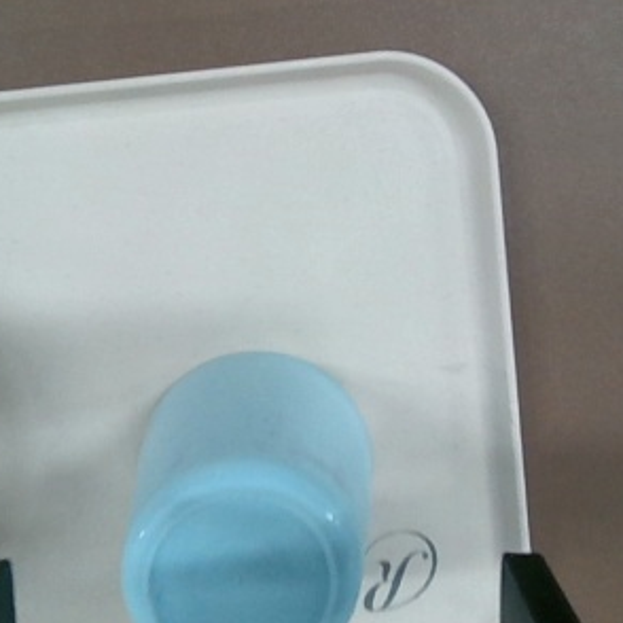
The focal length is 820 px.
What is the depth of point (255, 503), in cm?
18.1
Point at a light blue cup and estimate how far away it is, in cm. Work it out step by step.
Location: (244, 554)
Opposite edges: (137, 501), (363, 537)
Apparent size = √((363 - 137)² + (537 - 501)²) = 229 px
True size ≈ 5.3 cm
Depth = focal length × true size / apparent size = 820 × 5.3 / 229 = 19.0 cm
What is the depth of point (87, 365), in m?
0.264
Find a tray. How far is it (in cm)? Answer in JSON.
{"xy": [32, 253], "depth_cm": 26.1}
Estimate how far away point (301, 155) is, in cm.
26.1
